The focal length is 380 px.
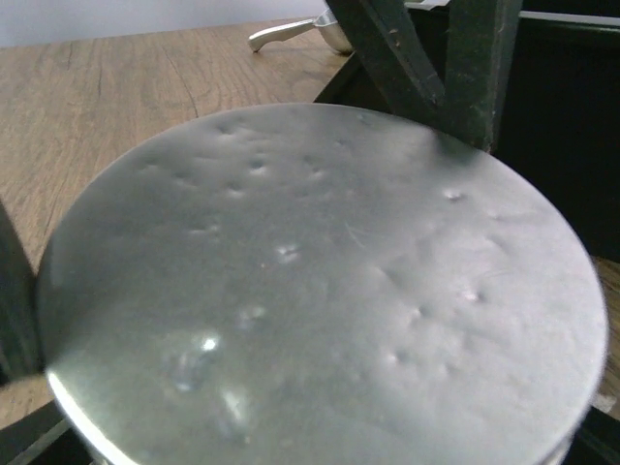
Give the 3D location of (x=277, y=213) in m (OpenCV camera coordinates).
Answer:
(-0.005, -0.003, 0.062)

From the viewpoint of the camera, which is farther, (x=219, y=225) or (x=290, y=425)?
(x=219, y=225)

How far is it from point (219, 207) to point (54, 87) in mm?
328

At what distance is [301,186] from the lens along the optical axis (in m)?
0.067

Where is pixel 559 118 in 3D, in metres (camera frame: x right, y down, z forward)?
(0.081, -0.037, 0.121)

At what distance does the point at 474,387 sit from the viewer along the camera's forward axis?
41 millimetres

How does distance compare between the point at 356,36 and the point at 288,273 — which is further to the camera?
the point at 356,36

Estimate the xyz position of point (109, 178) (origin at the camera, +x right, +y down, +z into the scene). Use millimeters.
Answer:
(-36, -10, 69)

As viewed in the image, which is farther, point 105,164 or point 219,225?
point 105,164

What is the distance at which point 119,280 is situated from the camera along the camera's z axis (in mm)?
54

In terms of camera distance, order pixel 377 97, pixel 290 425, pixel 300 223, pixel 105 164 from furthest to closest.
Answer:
pixel 105 164, pixel 377 97, pixel 300 223, pixel 290 425

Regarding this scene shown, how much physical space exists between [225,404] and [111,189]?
0.148ft

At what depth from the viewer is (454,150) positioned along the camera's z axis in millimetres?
76

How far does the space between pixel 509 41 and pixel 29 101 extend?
333mm

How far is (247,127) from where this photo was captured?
80mm

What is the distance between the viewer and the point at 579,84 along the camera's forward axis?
0.112 metres

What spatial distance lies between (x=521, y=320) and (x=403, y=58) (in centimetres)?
6.5

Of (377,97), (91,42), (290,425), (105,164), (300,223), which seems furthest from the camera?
(91,42)

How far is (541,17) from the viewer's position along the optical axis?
0.352ft

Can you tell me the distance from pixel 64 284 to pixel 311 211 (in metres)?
0.038

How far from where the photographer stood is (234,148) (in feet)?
0.246

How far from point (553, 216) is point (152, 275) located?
0.064 m

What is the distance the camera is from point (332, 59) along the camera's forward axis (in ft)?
1.128
